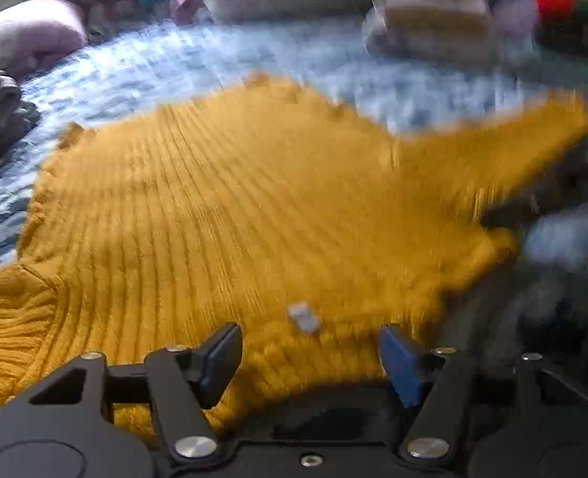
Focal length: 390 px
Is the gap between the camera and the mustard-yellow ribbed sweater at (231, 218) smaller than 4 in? no
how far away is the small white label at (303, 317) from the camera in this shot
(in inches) 6.6 in
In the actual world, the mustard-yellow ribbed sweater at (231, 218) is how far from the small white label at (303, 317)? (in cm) 8.7 cm
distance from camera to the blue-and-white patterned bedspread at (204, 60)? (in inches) 24.6 in
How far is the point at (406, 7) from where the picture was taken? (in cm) 47.1 cm
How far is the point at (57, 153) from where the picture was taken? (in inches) 13.5 in
